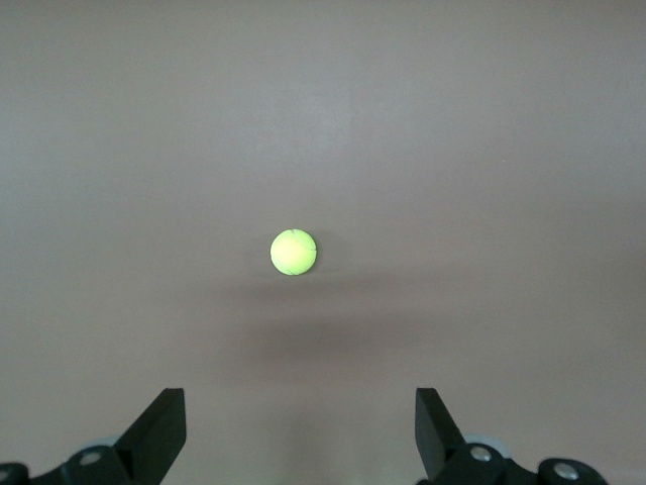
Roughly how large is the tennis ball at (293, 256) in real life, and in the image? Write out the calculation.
True size ≈ 6.5 cm
Opposite edges: (293, 229), (293, 275)
Size in the image = 275 − 229 = 46 px
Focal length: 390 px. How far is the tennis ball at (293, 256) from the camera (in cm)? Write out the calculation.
Distance = focal length × true size ÷ size in the image = 390 × 6.5 ÷ 46 = 55.1 cm
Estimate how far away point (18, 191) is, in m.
0.588
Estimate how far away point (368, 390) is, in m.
0.630
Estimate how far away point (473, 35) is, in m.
0.544
